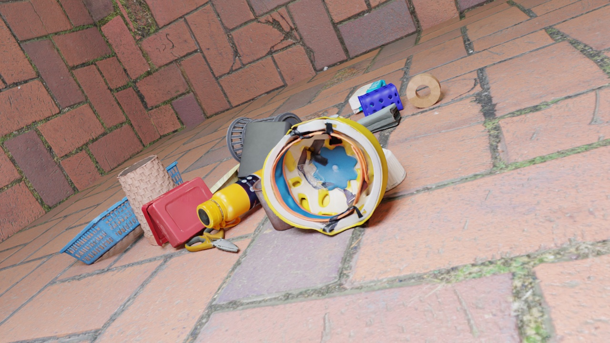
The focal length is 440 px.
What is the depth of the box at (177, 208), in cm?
110.6
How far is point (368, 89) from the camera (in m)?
1.538
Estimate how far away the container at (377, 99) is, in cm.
136.3
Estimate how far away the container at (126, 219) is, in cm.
134.0
